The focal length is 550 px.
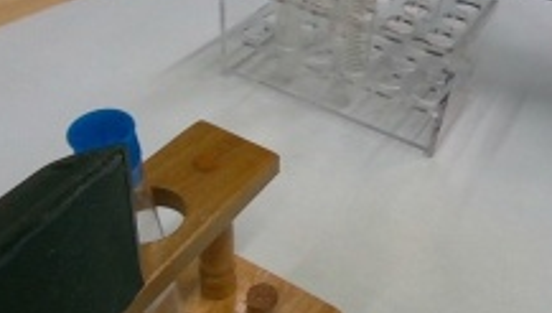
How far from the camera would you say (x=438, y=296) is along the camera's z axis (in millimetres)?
250

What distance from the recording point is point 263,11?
0.382 metres

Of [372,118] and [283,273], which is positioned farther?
[372,118]

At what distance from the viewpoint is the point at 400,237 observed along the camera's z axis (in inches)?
10.85

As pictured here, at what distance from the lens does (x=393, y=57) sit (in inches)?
11.85

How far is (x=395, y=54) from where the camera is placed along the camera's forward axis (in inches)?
11.78

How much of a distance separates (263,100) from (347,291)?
15.1 centimetres

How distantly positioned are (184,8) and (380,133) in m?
0.206

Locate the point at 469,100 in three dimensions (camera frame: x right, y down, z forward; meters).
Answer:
(0.133, -0.038, 0.365)

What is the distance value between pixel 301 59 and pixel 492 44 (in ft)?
0.590

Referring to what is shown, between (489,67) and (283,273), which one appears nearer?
(283,273)

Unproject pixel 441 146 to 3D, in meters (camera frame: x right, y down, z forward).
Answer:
(0.102, -0.006, 0.331)

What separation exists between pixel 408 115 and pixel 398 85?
0.034 metres

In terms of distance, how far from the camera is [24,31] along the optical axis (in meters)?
0.414

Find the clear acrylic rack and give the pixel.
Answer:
(354,59)

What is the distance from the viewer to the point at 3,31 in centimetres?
41.3

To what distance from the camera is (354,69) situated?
0.330 m

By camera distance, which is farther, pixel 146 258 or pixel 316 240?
pixel 316 240
